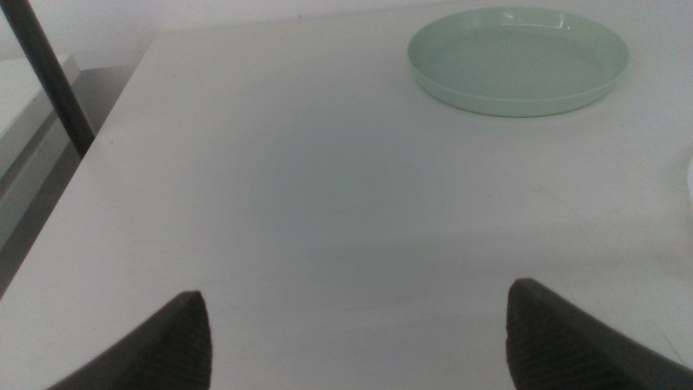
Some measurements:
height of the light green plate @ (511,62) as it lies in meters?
It stands 0.016m high.
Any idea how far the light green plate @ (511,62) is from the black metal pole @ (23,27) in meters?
The distance is about 0.395m.
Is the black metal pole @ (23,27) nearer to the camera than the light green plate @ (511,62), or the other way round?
The black metal pole, I think.
